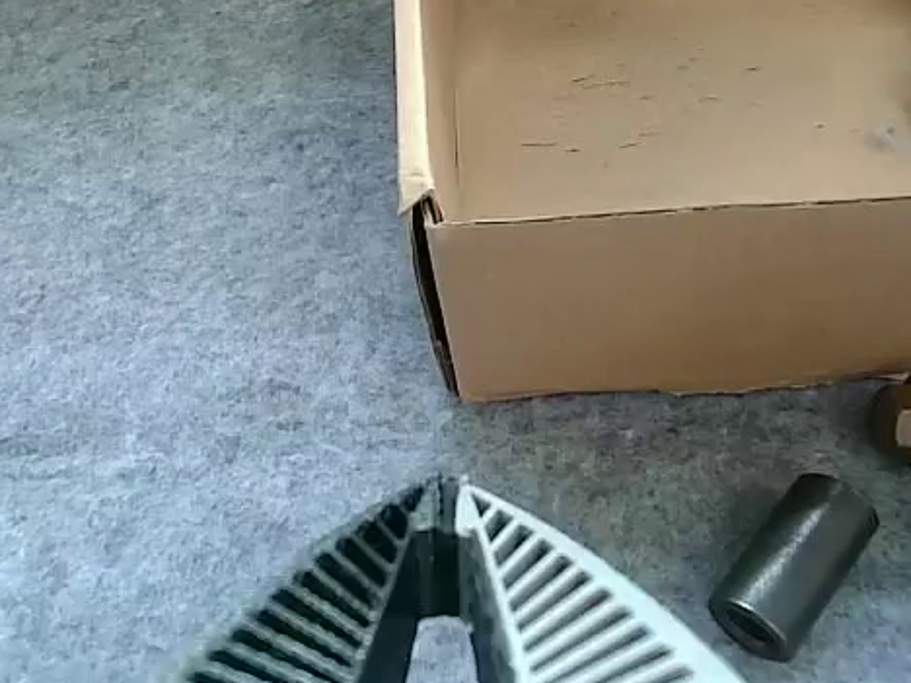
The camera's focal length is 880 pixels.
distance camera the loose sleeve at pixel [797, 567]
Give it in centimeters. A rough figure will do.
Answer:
17cm
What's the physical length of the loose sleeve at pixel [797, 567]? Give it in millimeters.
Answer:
38mm
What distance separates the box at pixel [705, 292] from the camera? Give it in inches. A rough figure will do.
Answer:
7in
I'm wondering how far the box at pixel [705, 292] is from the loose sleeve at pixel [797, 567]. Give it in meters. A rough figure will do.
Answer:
0.05m
